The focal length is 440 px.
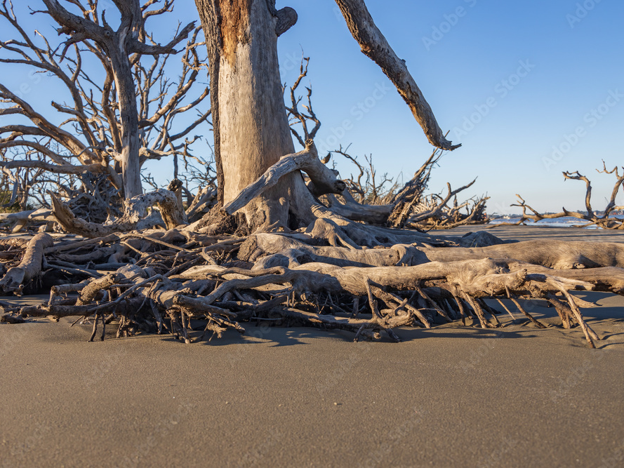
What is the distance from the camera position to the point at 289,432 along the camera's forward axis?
1.50m

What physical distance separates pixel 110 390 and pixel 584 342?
8.00 ft

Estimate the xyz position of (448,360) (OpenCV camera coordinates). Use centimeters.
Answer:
(68, 63, 221)

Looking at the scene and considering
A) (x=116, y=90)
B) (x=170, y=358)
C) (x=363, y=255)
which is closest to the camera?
(x=170, y=358)

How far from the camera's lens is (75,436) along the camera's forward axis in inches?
57.3

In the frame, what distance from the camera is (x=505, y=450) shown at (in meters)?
1.37

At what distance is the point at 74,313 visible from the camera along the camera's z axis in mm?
2490

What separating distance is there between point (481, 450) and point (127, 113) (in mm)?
11667

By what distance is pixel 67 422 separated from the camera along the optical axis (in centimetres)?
155

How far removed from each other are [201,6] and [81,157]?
946 centimetres

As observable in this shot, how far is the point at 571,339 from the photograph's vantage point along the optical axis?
8.28ft

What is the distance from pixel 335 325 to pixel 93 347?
1420mm

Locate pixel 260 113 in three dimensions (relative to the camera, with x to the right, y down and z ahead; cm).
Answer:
(-56, -132, 477)

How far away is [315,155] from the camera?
15.8 feet

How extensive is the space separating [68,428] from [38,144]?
12.7 meters

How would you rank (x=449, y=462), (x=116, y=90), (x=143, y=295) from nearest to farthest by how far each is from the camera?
(x=449, y=462), (x=143, y=295), (x=116, y=90)

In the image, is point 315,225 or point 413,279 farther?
point 315,225

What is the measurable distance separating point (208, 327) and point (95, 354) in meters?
0.62

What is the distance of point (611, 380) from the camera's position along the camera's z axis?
192 centimetres

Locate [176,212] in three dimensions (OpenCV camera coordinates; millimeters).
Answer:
(-1788, -286, 5742)

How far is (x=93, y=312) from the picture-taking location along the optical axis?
254cm

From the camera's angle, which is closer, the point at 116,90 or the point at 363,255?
the point at 363,255

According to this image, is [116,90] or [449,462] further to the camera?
[116,90]
